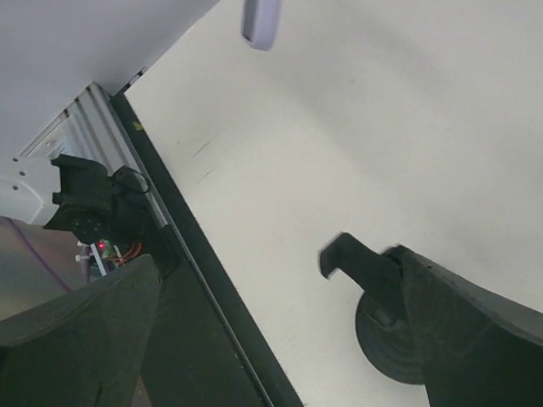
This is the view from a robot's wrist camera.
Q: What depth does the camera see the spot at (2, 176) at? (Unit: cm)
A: 42.2 centimeters
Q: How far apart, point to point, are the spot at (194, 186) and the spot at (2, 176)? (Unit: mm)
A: 227 millimeters
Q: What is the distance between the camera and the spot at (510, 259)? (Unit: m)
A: 0.384 meters
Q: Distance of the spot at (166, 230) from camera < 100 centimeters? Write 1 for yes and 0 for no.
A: 1
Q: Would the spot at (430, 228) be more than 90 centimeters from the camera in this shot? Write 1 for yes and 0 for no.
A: 0
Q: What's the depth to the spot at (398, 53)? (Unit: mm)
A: 505 millimeters
